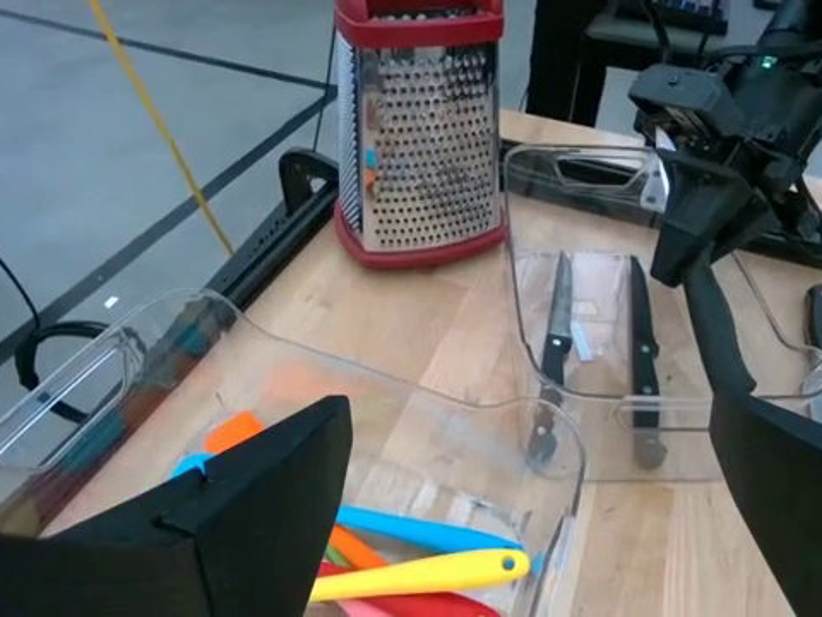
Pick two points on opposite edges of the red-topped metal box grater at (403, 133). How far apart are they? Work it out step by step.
True size: about 12.4 cm
Endpoints: (341, 133), (497, 133)
Apparent size = 497 - 341 = 156 px
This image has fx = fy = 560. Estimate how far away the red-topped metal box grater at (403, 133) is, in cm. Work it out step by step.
Depth = focal length * true size / apparent size = 560 * 12.4 / 156 = 44.5 cm
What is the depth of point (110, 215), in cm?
196.3
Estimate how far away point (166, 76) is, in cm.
276.0
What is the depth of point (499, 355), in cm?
43.0
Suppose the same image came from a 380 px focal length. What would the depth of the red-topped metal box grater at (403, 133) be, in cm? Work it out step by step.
Depth = focal length * true size / apparent size = 380 * 12.4 / 156 = 30.2 cm
